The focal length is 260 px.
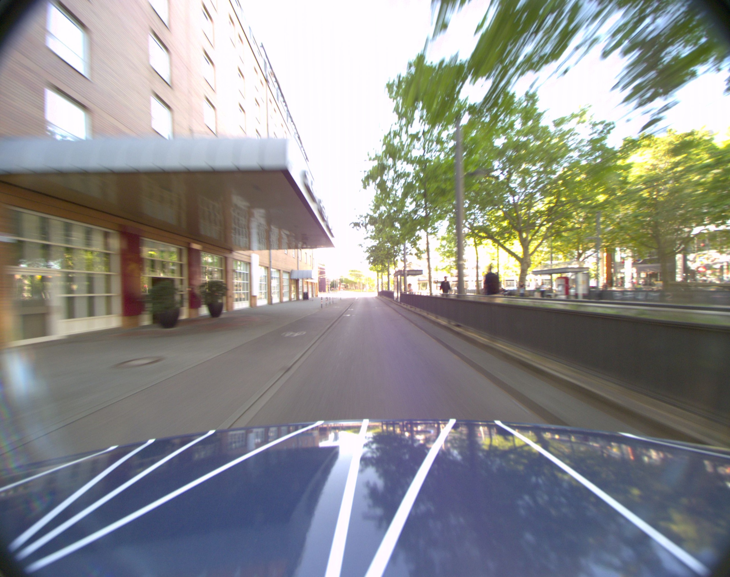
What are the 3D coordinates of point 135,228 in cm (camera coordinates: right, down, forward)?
(-941, -253, 1042)

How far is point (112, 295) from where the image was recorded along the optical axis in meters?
9.68

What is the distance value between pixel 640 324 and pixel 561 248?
47648 millimetres

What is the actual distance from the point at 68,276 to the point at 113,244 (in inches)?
75.1

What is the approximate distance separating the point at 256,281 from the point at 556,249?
48.8 meters

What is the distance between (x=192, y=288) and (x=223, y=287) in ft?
4.81

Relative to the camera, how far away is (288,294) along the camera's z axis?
32.6 meters

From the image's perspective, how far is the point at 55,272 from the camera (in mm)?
7815

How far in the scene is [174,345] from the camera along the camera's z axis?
7.87 meters

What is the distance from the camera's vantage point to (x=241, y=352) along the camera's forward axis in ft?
23.1

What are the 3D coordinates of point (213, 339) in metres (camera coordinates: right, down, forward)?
(-5.19, 1.63, 8.70)

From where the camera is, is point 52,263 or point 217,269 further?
point 217,269

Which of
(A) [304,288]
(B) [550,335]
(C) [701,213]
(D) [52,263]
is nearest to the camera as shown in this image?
(B) [550,335]

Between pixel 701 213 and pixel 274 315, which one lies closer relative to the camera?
pixel 274 315

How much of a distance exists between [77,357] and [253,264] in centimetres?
1556

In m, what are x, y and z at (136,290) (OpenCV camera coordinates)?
(-9.20, -0.05, 10.27)

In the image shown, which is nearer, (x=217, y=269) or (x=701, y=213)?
(x=217, y=269)

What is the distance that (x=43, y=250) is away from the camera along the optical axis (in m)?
7.87

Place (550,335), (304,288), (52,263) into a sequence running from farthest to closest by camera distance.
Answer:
(304,288)
(52,263)
(550,335)

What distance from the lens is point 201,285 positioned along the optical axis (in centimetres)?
1341

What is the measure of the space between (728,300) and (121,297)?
2675cm

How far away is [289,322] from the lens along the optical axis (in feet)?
42.8

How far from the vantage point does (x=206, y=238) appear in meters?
13.2
